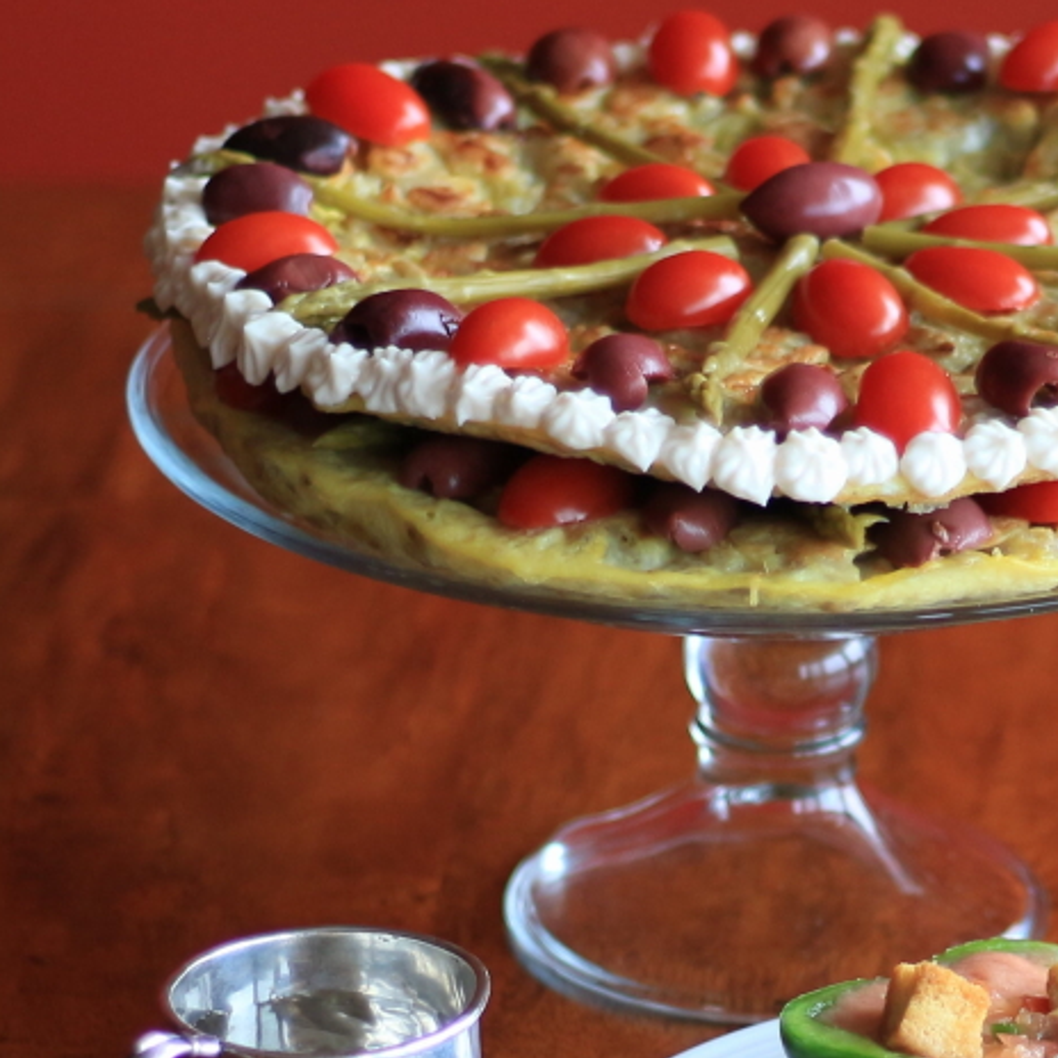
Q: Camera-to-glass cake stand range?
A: 1074 millimeters
